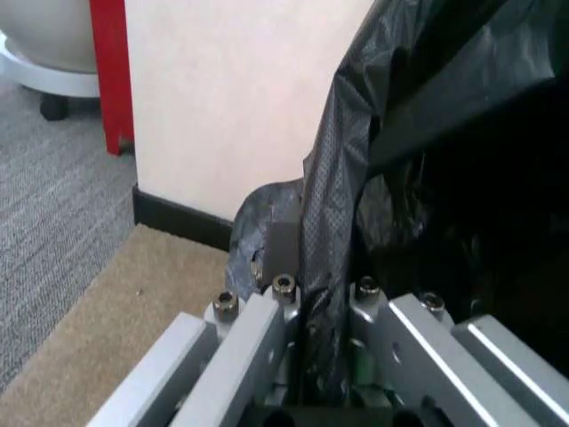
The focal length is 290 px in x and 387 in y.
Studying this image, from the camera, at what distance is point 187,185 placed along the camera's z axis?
52.4 centimetres

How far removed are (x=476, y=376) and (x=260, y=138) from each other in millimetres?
425

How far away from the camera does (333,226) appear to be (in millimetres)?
95

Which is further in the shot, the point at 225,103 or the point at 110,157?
the point at 110,157

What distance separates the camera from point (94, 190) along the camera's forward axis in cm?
61.0

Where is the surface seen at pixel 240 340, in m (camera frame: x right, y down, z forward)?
(-0.010, 0.023, 0.072)

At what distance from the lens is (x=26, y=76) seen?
2.267ft

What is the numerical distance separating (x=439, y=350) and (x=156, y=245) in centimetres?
54.3

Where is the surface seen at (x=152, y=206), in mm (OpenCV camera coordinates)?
(-247, -12, 550)

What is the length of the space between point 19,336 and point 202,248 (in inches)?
10.66

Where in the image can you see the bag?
(418,134)

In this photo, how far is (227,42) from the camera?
41.1 cm

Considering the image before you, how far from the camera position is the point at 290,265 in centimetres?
10.2

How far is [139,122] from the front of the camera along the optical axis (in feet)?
1.60

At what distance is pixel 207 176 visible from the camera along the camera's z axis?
1.667 ft

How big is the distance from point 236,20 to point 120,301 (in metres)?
0.36

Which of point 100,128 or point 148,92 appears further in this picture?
point 100,128

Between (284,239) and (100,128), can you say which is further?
(100,128)
